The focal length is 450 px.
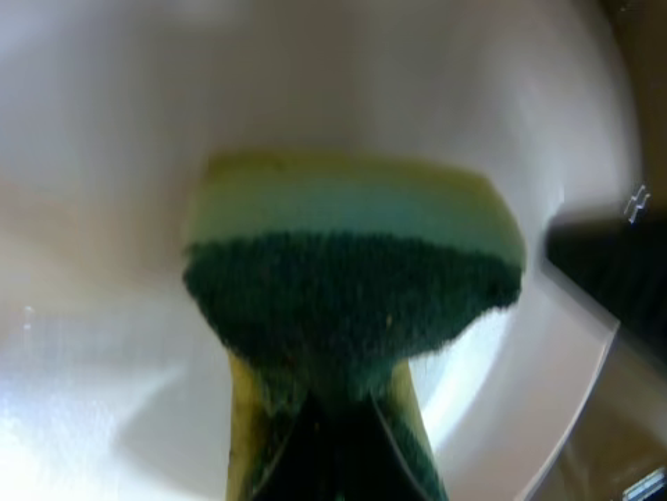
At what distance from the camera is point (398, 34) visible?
3.88 inches

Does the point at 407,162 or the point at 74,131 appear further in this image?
the point at 407,162

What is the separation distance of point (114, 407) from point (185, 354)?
2.1 centimetres

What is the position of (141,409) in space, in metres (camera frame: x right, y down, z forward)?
(-0.045, 0.037, 0.105)

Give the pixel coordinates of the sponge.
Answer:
(349, 272)

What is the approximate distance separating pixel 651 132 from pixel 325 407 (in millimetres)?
144

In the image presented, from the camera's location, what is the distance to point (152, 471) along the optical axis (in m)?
0.11

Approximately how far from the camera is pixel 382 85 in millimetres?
100

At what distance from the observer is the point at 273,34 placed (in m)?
0.09

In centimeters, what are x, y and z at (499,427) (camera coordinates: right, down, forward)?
(6.0, 6.4, 16.1)

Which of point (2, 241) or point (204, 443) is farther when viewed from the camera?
point (204, 443)

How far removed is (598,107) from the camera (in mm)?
133

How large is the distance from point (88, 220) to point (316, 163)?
46 millimetres

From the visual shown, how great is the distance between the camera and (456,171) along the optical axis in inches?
4.58

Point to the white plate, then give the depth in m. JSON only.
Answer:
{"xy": [50, 251], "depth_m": 0.087}

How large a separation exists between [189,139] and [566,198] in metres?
0.11

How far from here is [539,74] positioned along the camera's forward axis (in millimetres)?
119

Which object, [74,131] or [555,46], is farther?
[555,46]

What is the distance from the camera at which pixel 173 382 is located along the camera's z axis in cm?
10.4
